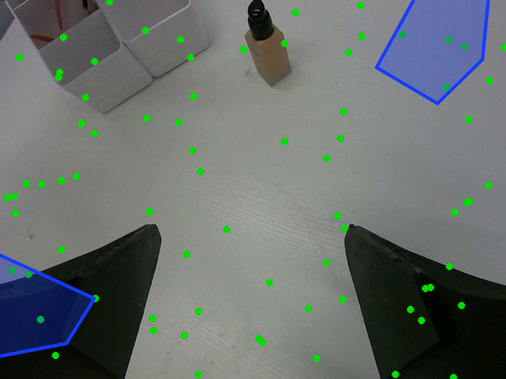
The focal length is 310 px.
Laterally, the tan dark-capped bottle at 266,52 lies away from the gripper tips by 0.015 meters to the right.
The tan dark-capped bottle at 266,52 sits 0.324 meters from the camera.
